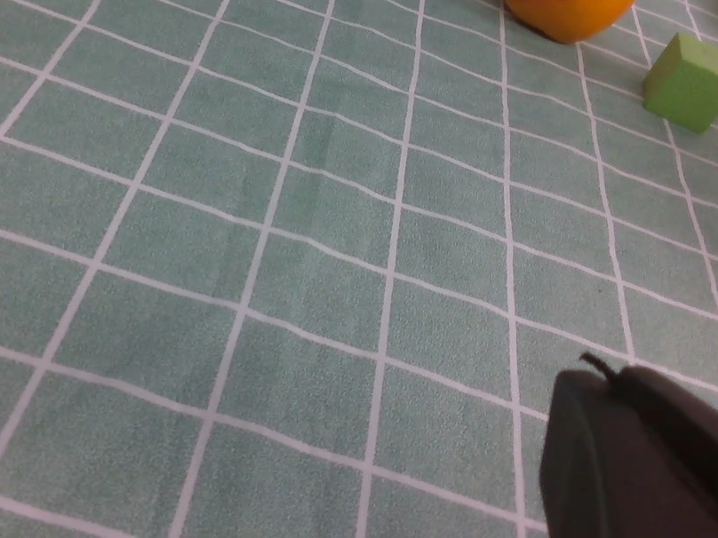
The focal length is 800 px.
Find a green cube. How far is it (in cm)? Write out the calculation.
Pixel: (693, 82)
Edges: (673, 122), (711, 45)
Size in pixels = √((711 - 673)² + (122 - 45)²) = 86 px
Physical size ≈ 4.7 cm
Depth = focal length · physical size / size in pixels = 800 · 4.7 / 86 = 43.7 cm
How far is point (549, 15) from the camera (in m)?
0.45
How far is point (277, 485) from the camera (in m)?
0.22
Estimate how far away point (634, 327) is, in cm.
32.1
